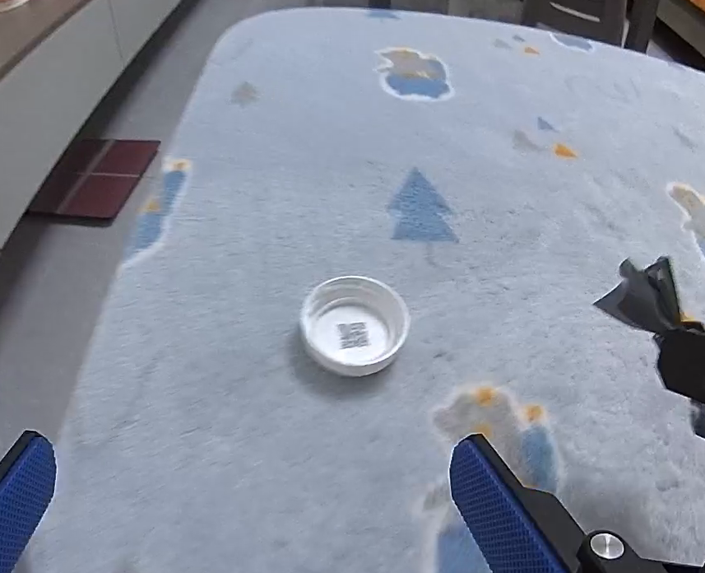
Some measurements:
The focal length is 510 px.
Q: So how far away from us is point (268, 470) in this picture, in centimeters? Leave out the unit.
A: 15.9
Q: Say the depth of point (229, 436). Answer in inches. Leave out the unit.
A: 6.5
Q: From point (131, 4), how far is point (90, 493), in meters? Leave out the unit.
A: 1.047
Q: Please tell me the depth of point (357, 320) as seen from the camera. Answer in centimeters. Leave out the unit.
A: 19.9
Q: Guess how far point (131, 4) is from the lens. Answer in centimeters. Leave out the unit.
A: 86.7
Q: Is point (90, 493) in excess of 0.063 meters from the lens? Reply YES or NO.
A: YES
